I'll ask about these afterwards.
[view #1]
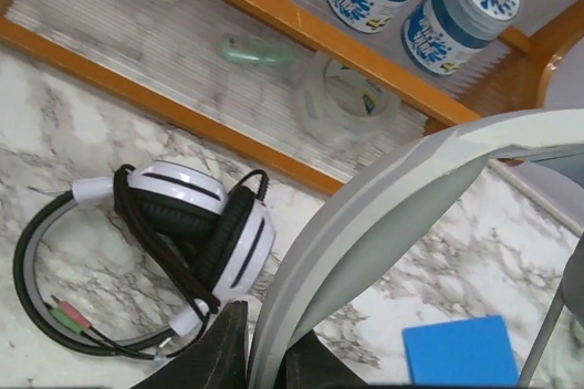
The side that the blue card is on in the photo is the right.
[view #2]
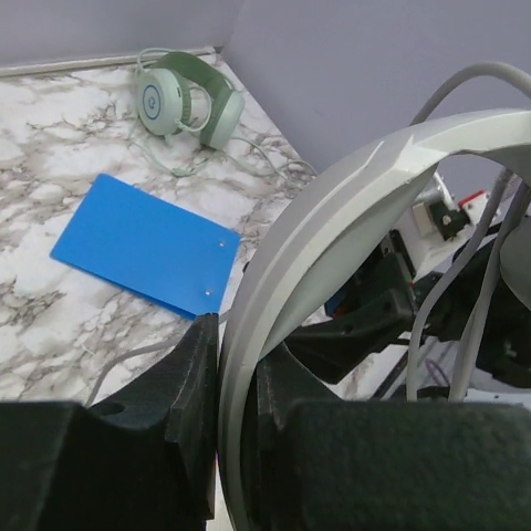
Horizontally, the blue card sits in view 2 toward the left.
